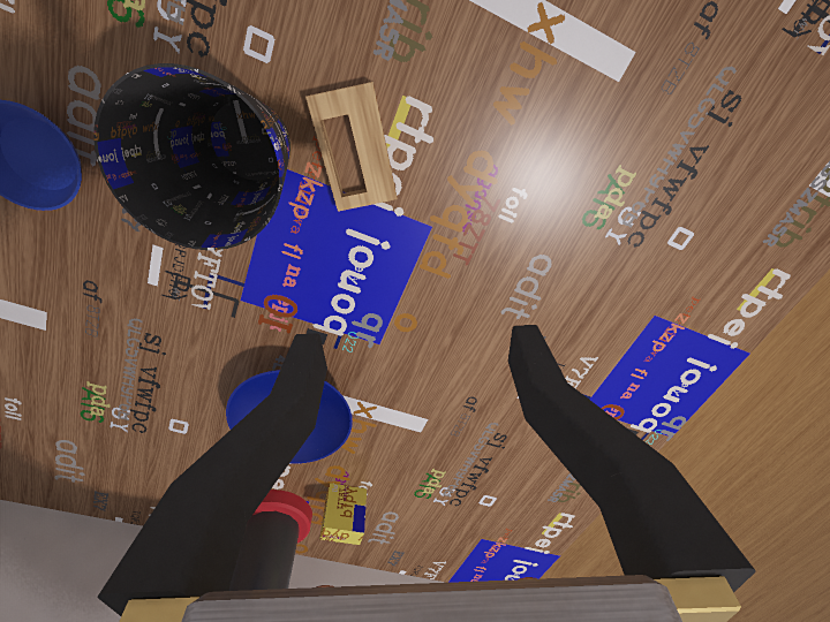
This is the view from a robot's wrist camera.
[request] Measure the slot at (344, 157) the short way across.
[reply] ~2.1 centimetres
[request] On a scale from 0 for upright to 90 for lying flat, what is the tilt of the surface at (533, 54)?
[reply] ~90 deg
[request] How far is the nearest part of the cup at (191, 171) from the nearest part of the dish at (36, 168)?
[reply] ~8.4 centimetres
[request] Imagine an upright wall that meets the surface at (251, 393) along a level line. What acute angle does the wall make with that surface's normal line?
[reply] ~43 deg
